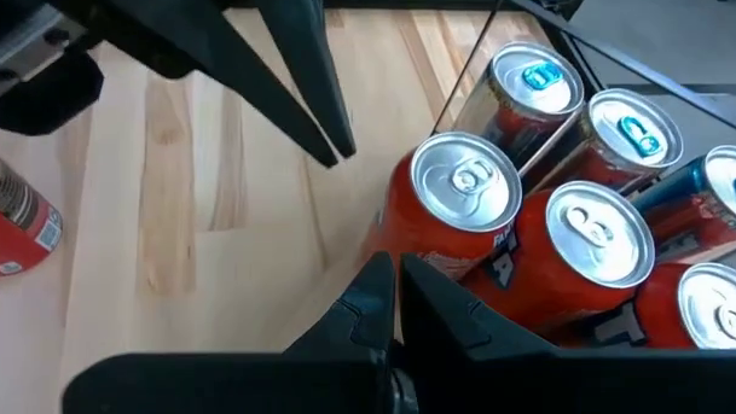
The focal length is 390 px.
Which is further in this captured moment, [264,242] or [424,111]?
[424,111]

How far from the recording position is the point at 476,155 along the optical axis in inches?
7.58

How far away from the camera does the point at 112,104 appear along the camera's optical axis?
362 mm

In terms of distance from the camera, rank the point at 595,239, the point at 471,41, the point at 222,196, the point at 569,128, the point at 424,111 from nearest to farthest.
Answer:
the point at 595,239 → the point at 569,128 → the point at 222,196 → the point at 424,111 → the point at 471,41

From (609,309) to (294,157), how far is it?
10.84 inches

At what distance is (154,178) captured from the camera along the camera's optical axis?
1.099ft

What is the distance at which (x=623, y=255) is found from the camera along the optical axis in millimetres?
179

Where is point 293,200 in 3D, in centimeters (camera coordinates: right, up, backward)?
(-6.6, 0.5, -34.8)

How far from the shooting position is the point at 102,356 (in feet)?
0.87

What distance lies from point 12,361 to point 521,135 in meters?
0.35

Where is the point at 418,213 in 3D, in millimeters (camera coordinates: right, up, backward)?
(23, -3, -177)

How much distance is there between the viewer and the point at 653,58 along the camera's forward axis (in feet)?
6.66

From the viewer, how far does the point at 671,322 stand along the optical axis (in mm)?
173

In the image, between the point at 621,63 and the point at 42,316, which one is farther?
the point at 42,316

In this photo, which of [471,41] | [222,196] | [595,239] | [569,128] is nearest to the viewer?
[595,239]

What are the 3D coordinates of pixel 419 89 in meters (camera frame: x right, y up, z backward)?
(0.058, 0.131, -0.440)

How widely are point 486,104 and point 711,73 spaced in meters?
2.61

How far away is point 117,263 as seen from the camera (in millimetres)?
297

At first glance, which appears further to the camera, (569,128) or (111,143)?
(111,143)

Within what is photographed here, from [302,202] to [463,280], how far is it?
16.5 cm

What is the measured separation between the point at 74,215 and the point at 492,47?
0.49 metres

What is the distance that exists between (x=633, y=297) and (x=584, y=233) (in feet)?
0.14

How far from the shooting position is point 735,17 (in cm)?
235.2
